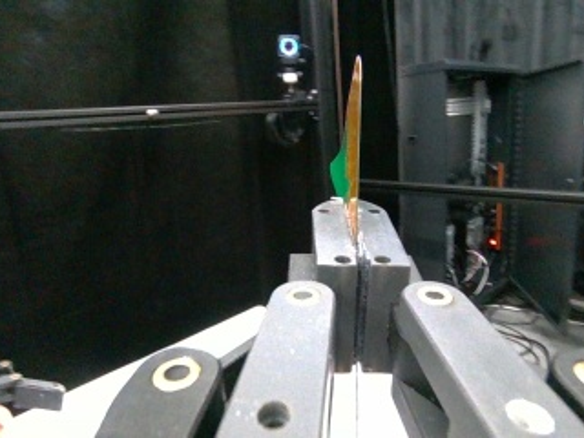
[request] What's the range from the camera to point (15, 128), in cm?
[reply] 96.0 cm or so.
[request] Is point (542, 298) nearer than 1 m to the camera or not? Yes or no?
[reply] no
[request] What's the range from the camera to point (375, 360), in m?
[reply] I'd say 0.082 m.
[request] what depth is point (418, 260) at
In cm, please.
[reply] Roughly 167.7 cm.
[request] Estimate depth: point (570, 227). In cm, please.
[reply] Its depth is about 139.1 cm.
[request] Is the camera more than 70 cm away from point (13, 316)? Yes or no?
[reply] yes
